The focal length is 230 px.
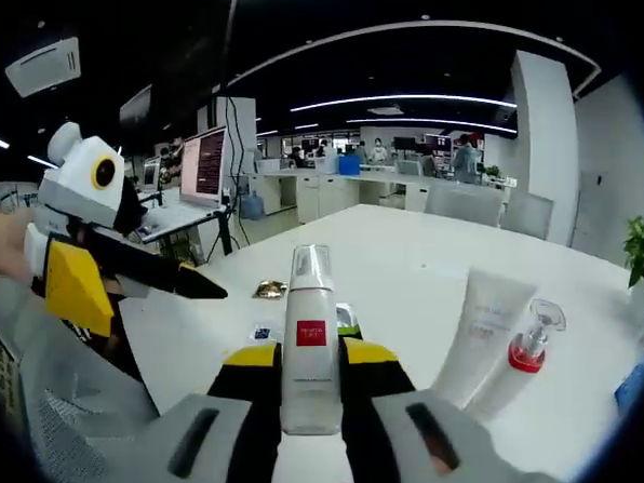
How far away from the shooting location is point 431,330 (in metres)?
0.324

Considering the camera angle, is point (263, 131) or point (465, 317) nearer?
point (465, 317)

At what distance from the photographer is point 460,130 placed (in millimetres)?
4565

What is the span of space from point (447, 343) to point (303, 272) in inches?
11.51

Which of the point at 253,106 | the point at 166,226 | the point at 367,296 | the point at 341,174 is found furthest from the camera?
the point at 253,106

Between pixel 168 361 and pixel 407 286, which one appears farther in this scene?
pixel 407 286

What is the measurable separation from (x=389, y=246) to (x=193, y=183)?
2.193ft

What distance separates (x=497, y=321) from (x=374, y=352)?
113 millimetres

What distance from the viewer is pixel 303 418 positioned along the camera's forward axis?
0.077 metres

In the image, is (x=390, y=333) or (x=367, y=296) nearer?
(x=390, y=333)

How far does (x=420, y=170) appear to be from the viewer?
3086 millimetres

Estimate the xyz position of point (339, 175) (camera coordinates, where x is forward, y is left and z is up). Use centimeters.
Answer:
(279.0, -22.9, 83.3)

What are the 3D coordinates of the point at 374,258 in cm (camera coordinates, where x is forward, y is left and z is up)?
(58.4, -13.7, -4.5)

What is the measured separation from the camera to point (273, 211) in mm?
3864

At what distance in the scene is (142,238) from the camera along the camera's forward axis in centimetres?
41.6

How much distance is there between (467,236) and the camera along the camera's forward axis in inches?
28.56

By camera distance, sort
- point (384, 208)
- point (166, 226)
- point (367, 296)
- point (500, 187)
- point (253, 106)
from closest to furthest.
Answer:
point (367, 296)
point (166, 226)
point (384, 208)
point (500, 187)
point (253, 106)

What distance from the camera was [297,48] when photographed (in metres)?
2.306

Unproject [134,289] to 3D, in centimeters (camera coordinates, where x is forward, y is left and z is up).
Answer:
(14.7, 16.5, -4.2)

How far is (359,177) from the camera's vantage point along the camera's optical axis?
8.496 feet

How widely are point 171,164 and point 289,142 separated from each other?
3066 mm

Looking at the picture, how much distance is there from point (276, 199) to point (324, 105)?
2858mm

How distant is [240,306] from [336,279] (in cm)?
21.3
